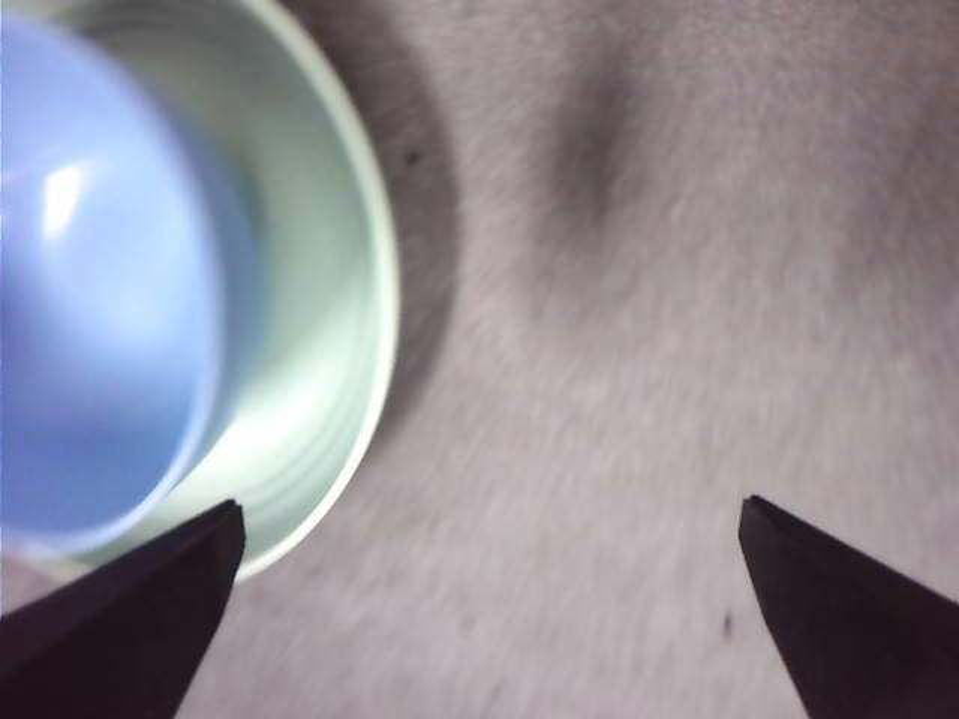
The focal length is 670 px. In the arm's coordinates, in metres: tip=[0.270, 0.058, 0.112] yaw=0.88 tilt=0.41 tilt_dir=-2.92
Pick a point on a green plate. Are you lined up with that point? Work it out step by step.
Green plate: pixel (322, 300)
Going straight down, the gripper lands at: (583, 423)
Error right in the picture ~ -0.084 m
Error up in the picture ~ 0.034 m
Picture right, in the arm's axes = (cos(yaw), sin(yaw)) = (cos(0.88), sin(0.88)) = (0.637, 0.771)
Picture up, in the arm's axes = (-sin(yaw), cos(yaw)) = (-0.771, 0.637)
Move = error right * picture right + error up * picture up = -0.084 * (0.637, 0.771) + 0.034 * (-0.771, 0.637) = (-0.080, -0.043) m
New position = tip + move = (0.270, 0.058) + (-0.080, -0.043) = (0.190, 0.015) m
Distance to move = sqrt((-0.080)**2 + (-0.043)**2) = 0.091 m
Lined up (within 0.02 m)? 0.091 >= 0.02, so no
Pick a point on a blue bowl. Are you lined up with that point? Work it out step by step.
Blue bowl: pixel (89, 300)
Going straight down, the gripper lands at: (583, 423)
Error right in the picture ~ -0.171 m
Error up in the picture ~ 0.033 m
Picture right, in the arm's axes = (cos(yaw), sin(yaw)) = (cos(0.88), sin(0.88)) = (0.637, 0.771)
Picture up, in the arm's axes = (-sin(yaw), cos(yaw)) = (-0.771, 0.637)
Move = error right * picture right + error up * picture up = -0.171 * (0.637, 0.771) + 0.033 * (-0.771, 0.637) = (-0.134, -0.111) m
New position = tip + move = (0.270, 0.058) + (-0.134, -0.111) = (0.136, -0.053) m
Distance to move = sqrt((-0.134)**2 + (-0.111)**2) = 0.174 m
Lined up (within 0.02 m)? 0.174 >= 0.02, so no
